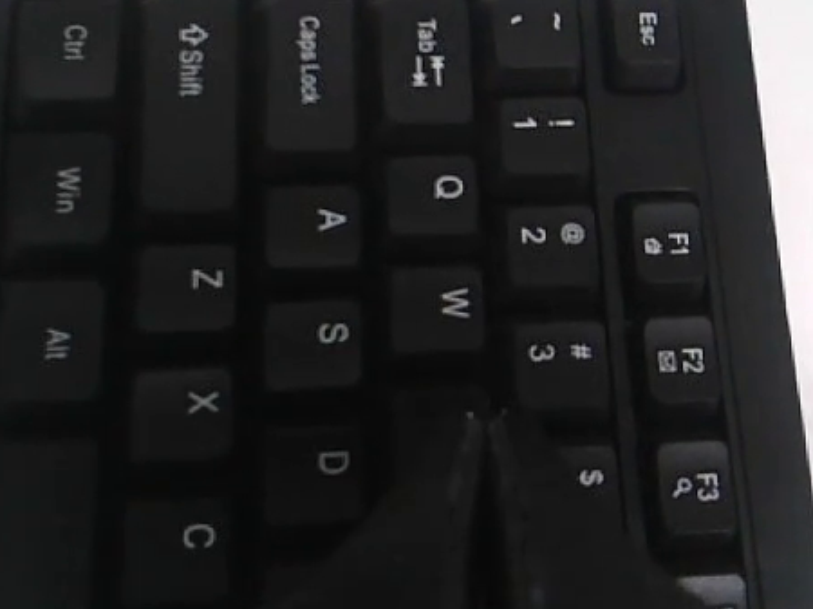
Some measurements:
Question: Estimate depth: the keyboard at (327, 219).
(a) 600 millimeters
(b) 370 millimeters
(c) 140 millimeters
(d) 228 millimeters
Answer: c

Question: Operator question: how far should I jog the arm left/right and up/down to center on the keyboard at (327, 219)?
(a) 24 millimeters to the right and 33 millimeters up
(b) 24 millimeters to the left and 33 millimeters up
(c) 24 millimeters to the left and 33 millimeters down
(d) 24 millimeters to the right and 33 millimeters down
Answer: b

